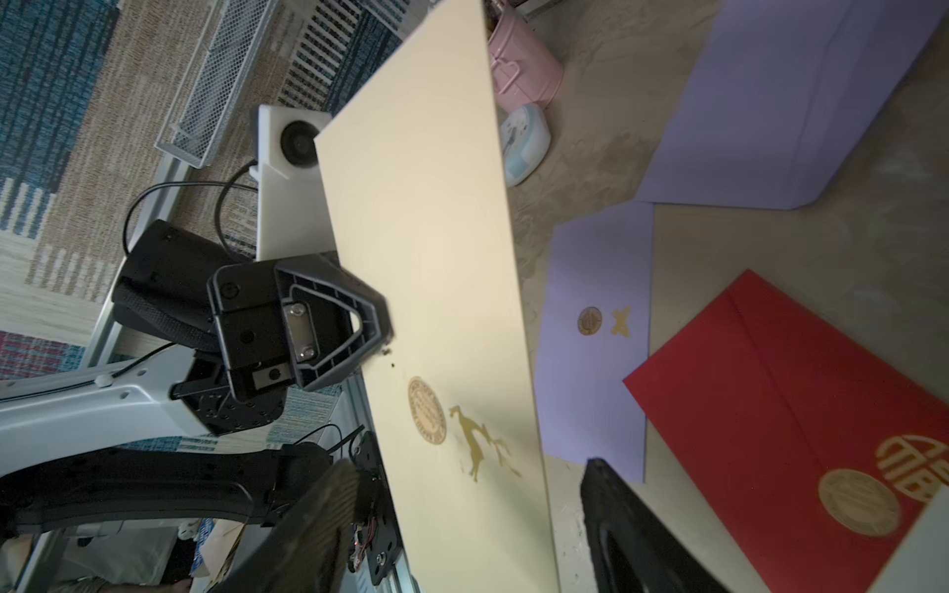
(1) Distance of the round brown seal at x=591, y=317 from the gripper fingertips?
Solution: Around 9.4 inches.
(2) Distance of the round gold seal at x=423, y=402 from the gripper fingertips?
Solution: Around 1.7 inches.
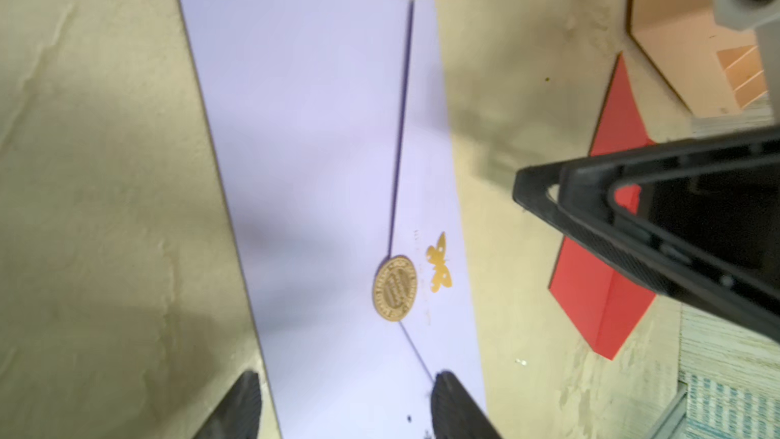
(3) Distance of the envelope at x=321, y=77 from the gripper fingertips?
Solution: Around 3.7 inches.
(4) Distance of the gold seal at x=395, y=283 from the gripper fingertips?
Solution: Around 2.2 inches.
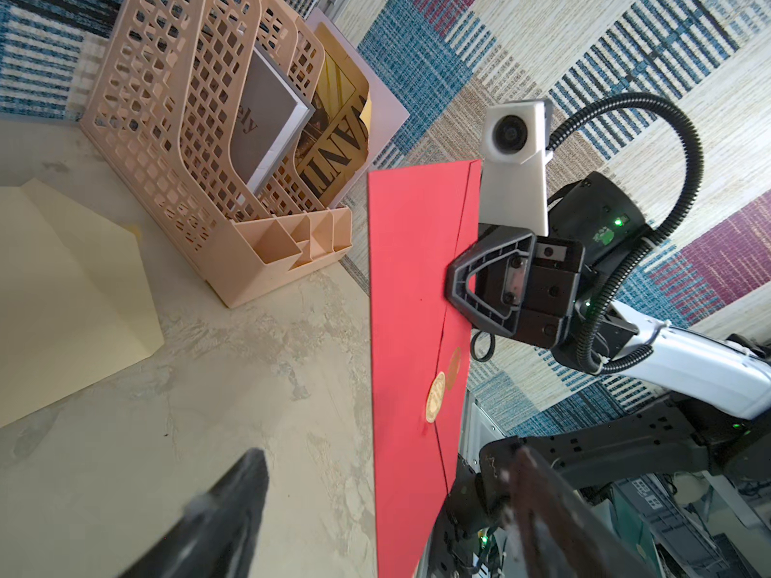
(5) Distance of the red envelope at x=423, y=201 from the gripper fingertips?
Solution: Around 3.4 inches.
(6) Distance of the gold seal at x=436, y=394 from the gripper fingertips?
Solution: Around 3.5 inches.
